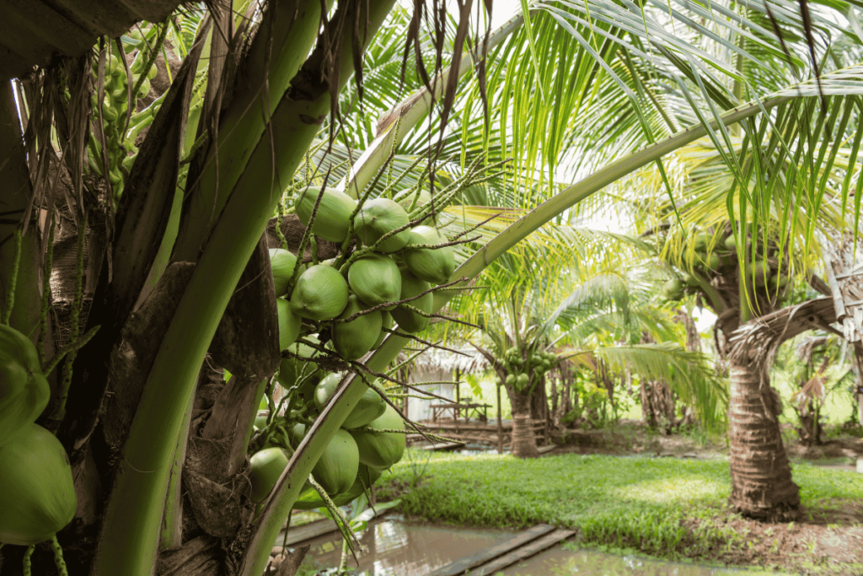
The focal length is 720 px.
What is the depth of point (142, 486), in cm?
186.5
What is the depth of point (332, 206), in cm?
202.7
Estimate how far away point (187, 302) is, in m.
1.715
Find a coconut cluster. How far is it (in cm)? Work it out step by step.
Position in the image: (348, 331)
Edges: (303, 508), (379, 200)
Apparent size = √((379 - 303)² + (508 - 200)²) = 317 px
Physical size ≈ 92.0 cm
Depth = focal length · physical size / apparent size = 720 · 92.0 / 317 = 209.0 cm
